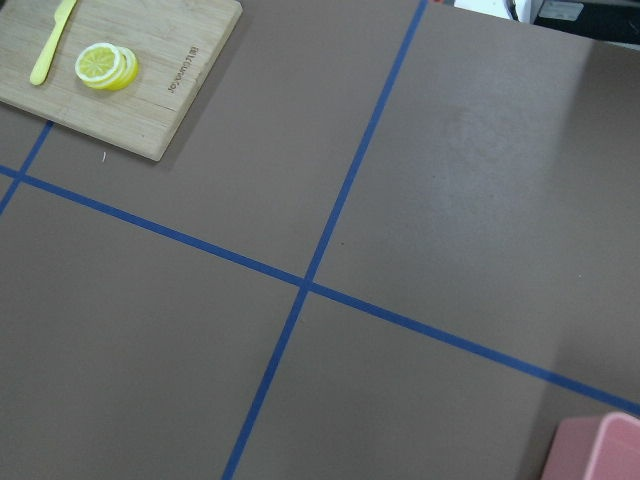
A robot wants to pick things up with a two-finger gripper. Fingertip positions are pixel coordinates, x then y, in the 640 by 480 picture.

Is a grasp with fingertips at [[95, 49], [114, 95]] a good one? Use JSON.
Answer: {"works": true}

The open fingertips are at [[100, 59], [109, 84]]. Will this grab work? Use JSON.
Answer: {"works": false, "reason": "too_narrow"}

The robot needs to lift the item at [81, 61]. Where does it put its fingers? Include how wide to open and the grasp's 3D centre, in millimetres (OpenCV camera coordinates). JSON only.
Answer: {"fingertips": [[82, 92], [139, 49]], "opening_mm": 90, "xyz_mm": [-267, -213, 587]}

